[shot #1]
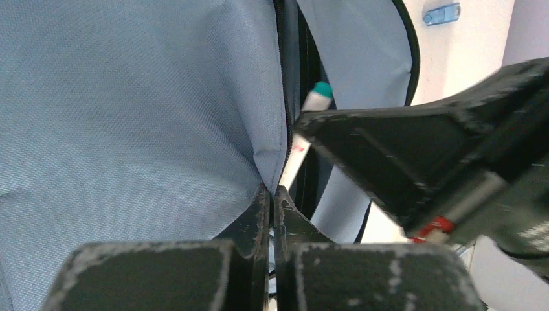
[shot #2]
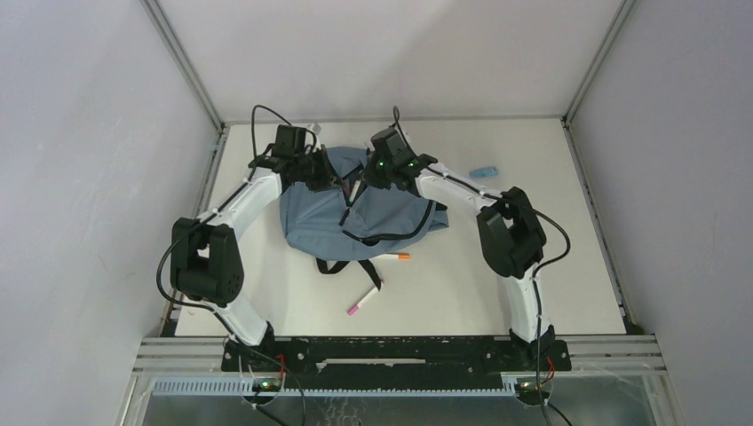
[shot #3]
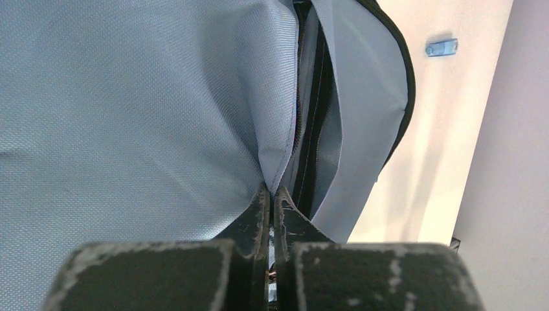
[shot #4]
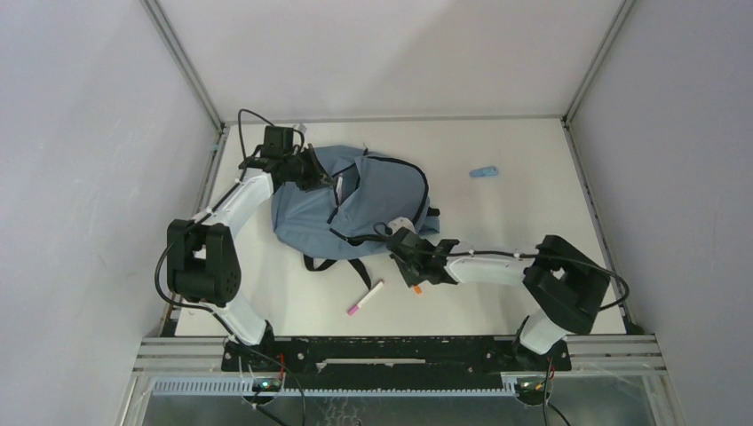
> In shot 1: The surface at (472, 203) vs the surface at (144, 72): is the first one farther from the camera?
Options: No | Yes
No
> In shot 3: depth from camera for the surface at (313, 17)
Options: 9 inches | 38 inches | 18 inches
9 inches
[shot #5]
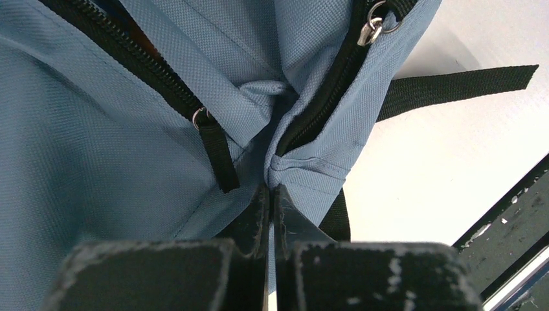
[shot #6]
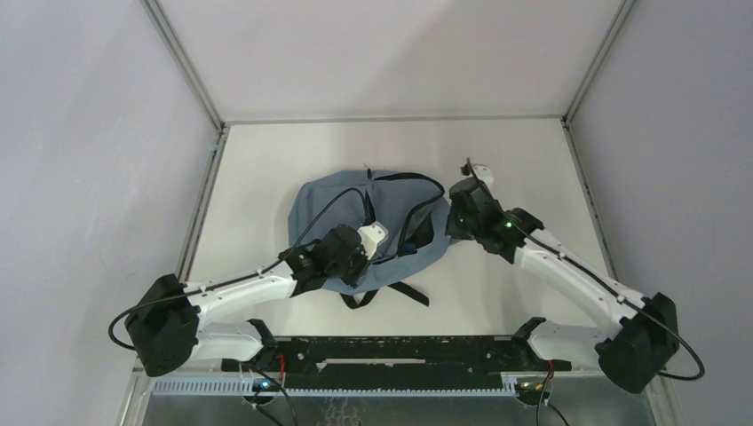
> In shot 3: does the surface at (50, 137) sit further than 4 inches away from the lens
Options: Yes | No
Yes
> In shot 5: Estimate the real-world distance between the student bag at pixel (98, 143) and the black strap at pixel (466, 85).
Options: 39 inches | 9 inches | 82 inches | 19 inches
9 inches
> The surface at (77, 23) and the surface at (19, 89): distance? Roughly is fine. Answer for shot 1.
2 inches
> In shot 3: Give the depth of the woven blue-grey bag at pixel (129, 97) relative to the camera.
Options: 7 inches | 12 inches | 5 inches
7 inches
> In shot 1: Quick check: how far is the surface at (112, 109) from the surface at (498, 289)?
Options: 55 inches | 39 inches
39 inches
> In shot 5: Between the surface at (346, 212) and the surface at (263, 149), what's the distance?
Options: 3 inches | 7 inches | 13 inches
3 inches
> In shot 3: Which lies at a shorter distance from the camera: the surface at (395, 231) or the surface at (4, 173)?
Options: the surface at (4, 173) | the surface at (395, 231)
the surface at (4, 173)
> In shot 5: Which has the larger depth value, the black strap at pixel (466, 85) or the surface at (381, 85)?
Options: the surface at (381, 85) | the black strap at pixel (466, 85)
the black strap at pixel (466, 85)
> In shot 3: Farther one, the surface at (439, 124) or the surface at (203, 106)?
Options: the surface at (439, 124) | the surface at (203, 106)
the surface at (439, 124)
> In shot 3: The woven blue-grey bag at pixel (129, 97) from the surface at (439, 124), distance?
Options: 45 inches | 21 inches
21 inches
